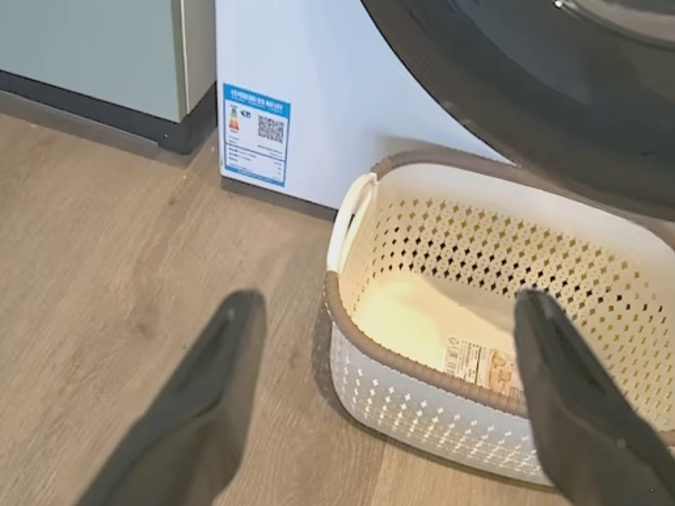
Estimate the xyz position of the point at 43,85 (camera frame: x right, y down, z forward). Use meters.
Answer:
(-0.312, -0.179, 0.700)

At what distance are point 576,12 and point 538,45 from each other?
0.109ft

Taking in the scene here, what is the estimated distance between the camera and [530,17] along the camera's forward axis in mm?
429

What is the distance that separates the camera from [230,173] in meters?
0.695

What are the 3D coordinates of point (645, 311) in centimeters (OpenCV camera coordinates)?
(26.9, 5.2, 54.3)

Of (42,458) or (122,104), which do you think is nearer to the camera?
(42,458)

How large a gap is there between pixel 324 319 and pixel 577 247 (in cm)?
24.5

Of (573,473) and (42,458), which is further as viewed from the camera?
(42,458)

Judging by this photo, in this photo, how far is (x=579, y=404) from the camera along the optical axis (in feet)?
0.240

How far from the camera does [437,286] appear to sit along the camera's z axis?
0.641 metres

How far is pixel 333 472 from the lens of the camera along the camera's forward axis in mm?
526

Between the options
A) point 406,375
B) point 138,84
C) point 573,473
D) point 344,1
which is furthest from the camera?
point 138,84

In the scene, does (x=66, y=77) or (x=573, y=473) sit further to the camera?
(x=66, y=77)

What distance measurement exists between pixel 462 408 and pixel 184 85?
0.395 metres

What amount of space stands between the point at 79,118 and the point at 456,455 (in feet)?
1.900

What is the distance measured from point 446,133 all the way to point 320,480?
12.10 inches

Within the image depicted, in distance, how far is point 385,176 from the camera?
0.548 m

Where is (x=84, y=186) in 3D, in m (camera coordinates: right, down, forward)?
(-0.272, -0.072, 0.713)

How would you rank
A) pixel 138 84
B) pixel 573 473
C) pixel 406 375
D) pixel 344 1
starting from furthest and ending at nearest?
pixel 138 84 → pixel 344 1 → pixel 406 375 → pixel 573 473

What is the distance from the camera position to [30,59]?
2.118 ft

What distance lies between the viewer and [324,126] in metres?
0.594

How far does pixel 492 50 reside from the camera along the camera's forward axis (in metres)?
0.443

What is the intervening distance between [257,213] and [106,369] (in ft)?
0.721
